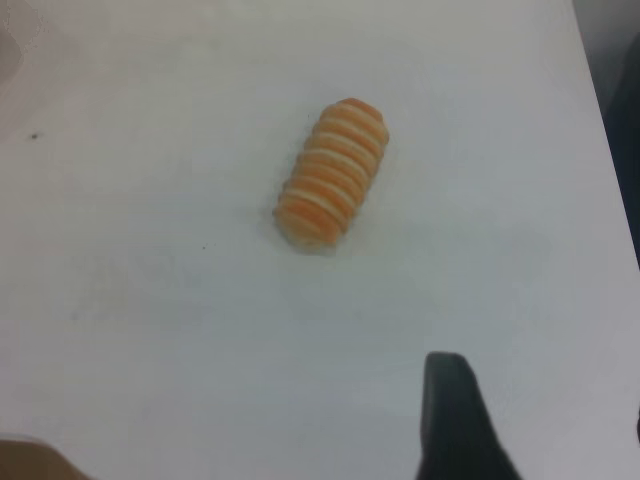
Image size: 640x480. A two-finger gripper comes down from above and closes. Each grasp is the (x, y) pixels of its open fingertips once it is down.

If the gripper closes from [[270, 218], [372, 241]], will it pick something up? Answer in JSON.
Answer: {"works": false, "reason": "off_balance"}

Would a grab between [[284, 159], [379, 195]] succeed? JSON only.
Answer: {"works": true}

